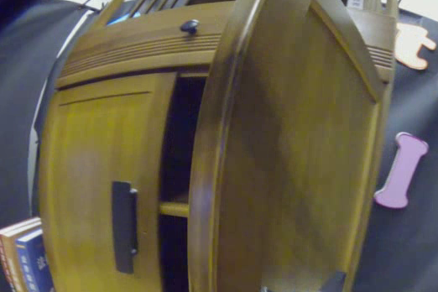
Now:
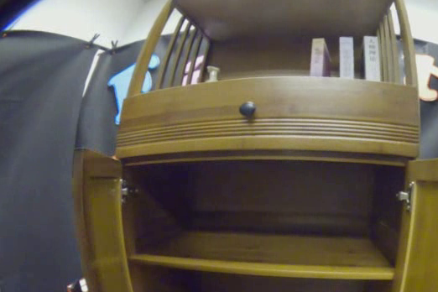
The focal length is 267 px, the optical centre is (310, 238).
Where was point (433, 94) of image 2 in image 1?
[422, 63]
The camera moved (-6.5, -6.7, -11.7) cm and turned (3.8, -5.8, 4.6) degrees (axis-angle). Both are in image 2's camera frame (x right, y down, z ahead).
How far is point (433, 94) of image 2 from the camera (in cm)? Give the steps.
In image 1: (422, 63)
Lens distortion: too large to triangulate
Depth ≈ 89.2 cm
